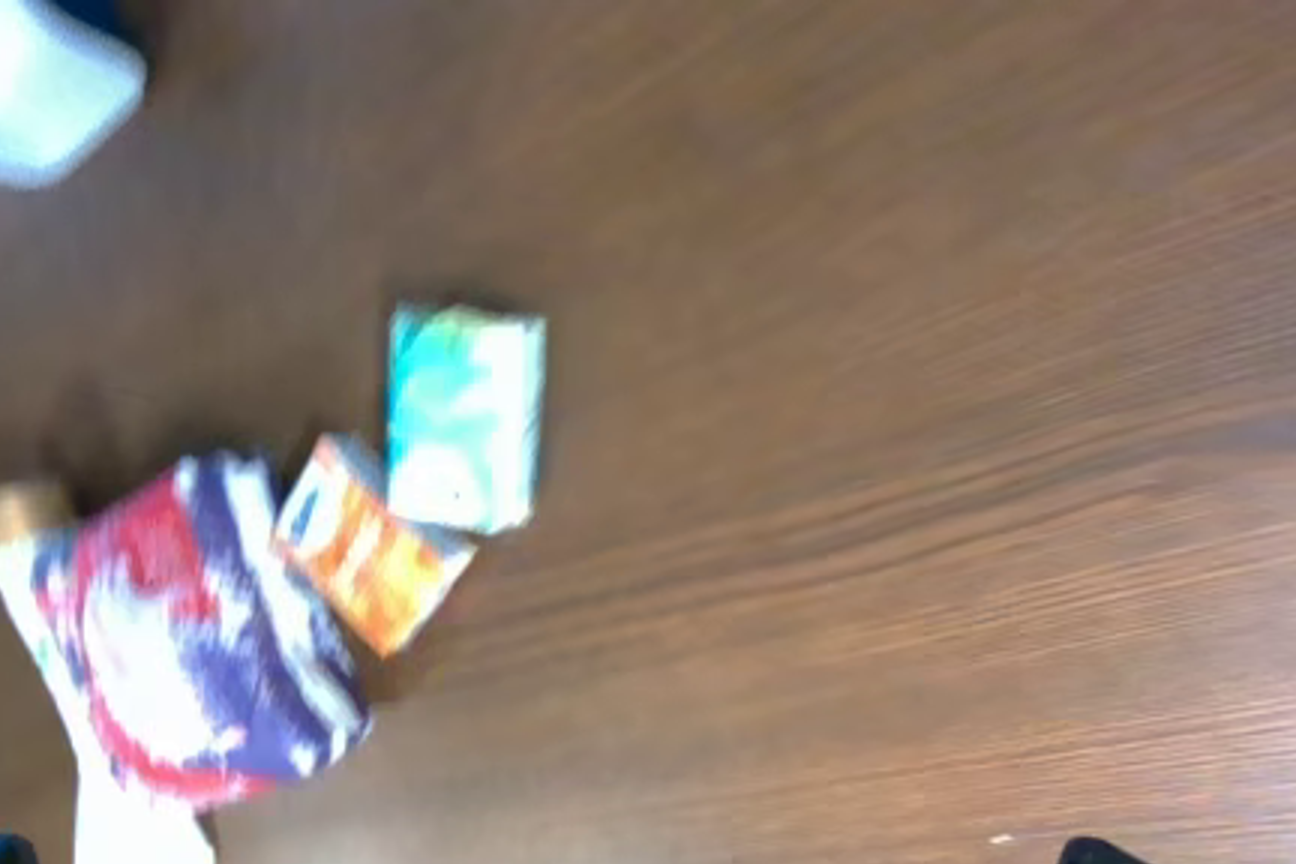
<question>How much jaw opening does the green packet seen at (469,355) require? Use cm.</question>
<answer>5 centimeters</answer>
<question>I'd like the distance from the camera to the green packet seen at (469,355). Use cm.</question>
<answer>34 centimeters</answer>
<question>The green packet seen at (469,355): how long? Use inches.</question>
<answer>3 inches</answer>
